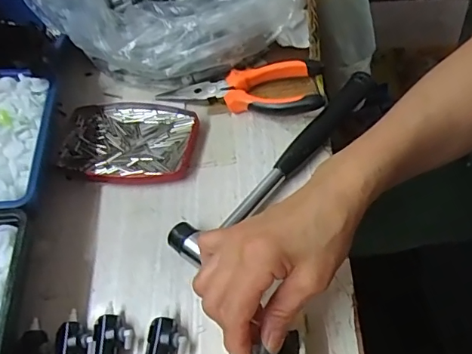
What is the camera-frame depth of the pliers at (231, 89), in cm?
44.1
